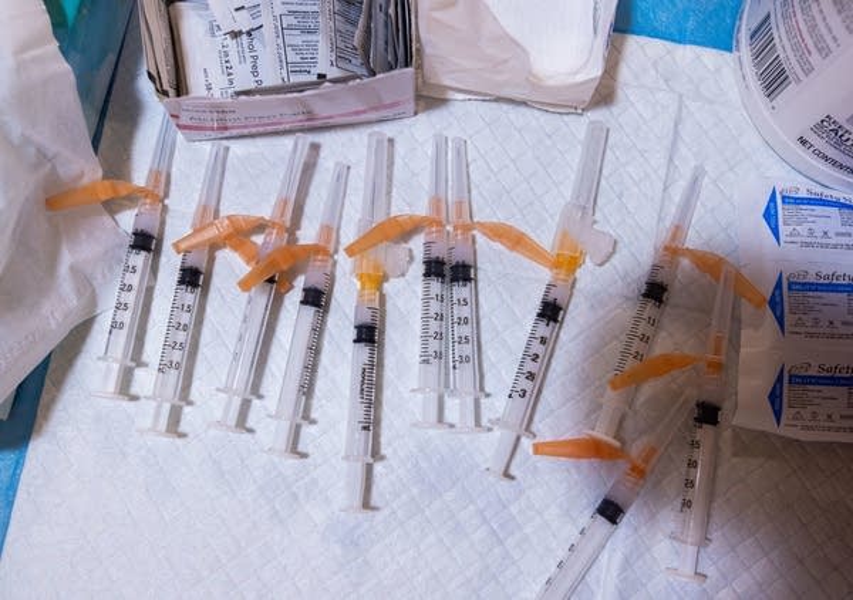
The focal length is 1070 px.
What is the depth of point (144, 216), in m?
0.44
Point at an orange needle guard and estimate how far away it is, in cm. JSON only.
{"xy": [98, 194], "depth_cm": 42.8}
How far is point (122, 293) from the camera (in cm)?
43.4
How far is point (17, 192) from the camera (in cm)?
40.3
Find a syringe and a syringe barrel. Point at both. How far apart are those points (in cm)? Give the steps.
Syringe: pixel (367, 327), depth: about 43.1 cm
Syringe barrel: pixel (636, 344), depth: about 43.3 cm
Difference across the image: about 10.9 cm
Depth difference = 43.3 - 43.1 = 0.2 cm
Total distance = sqrt(difference across the image^2 + depth difference^2) = sqrt(10.9^2 + 0.2^2) = 10.9 cm
